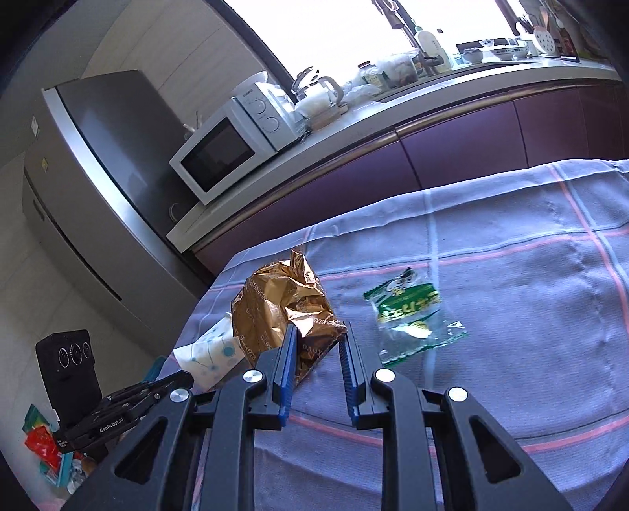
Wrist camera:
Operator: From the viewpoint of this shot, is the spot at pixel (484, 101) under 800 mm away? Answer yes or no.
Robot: Yes
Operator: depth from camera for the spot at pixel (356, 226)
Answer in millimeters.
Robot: 288 mm
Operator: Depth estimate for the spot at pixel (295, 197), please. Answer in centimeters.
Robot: 58.3 cm
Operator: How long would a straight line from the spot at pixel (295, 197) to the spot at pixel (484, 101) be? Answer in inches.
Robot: 21.1 in
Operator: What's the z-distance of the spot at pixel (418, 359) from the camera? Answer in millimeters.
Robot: 147 mm
